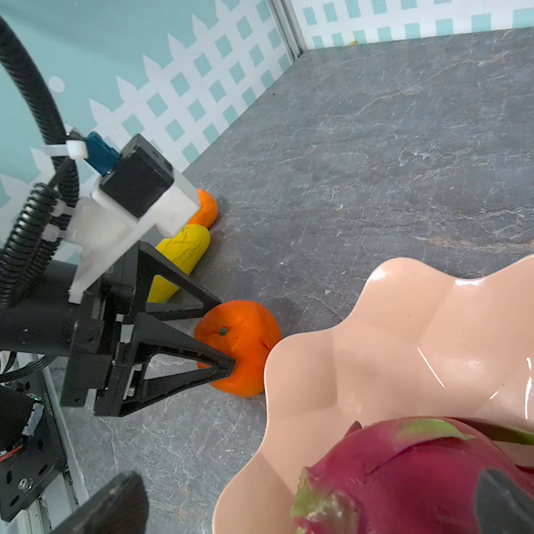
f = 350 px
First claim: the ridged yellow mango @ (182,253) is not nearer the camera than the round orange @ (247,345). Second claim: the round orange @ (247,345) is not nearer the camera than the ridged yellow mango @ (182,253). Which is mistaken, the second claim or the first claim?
The second claim
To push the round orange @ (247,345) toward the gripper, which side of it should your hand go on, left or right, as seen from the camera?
Left
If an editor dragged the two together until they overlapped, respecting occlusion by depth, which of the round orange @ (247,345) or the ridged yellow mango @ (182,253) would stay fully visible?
The round orange
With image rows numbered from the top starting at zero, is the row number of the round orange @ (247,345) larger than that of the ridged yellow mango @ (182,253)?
Yes
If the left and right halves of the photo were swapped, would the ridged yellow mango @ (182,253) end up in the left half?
No
